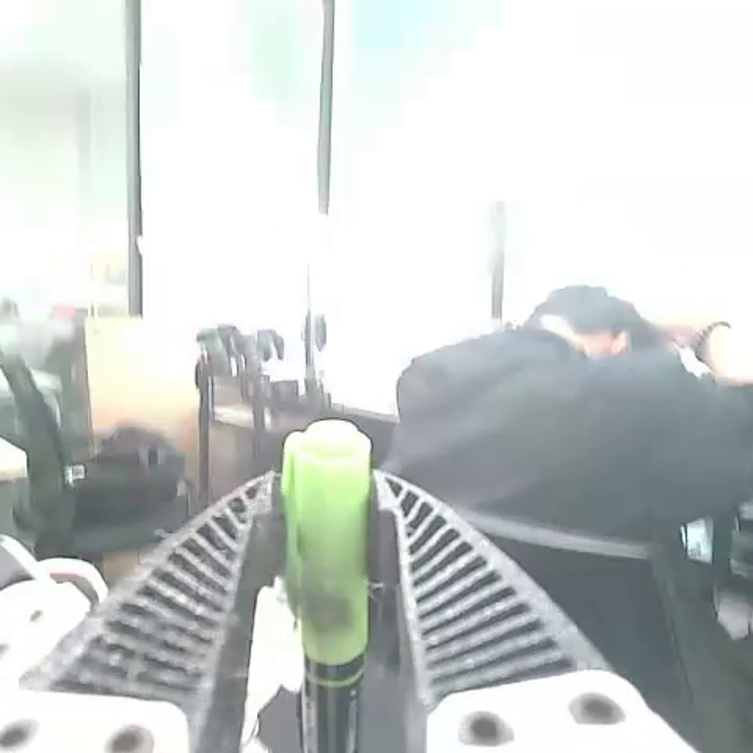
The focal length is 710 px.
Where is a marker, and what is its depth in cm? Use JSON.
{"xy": [325, 458], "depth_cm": 12.0}
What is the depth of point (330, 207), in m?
2.735
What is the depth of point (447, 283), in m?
2.418
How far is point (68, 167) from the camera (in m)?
2.848
